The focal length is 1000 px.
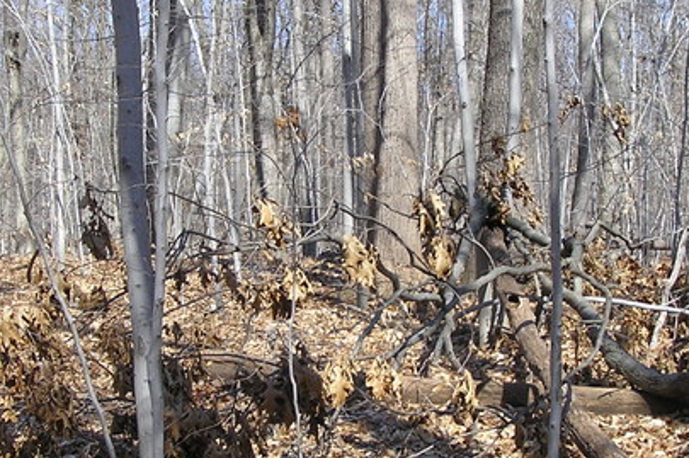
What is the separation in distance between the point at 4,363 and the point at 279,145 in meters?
8.54

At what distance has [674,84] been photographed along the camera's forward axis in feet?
65.0

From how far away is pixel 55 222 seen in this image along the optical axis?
21.9m

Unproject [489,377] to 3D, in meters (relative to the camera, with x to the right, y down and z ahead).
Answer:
(1.03, 1.05, 7.04)

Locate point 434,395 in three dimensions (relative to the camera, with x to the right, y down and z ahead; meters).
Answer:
(0.63, 1.15, 6.88)

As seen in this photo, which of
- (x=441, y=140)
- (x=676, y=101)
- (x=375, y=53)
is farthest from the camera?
(x=441, y=140)

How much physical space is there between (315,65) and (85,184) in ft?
64.6

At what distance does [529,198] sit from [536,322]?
0.88 meters

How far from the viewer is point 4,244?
2487cm

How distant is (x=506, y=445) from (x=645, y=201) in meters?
6.60

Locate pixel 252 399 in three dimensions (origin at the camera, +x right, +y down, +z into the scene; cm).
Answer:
(-49, 91, 535)

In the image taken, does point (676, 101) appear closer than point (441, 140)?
Yes

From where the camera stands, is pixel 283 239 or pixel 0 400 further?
pixel 0 400

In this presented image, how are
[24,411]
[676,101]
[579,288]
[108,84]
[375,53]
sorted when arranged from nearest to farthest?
[24,411], [579,288], [375,53], [108,84], [676,101]

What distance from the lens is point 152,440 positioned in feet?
12.2

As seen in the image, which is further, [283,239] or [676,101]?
[676,101]

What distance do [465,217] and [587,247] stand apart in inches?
38.8

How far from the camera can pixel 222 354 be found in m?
5.17

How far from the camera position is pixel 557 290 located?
15.0ft

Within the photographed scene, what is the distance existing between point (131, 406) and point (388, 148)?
4.52 metres

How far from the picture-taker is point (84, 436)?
721cm

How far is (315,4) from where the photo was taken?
22320 millimetres

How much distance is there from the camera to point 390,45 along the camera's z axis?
974cm
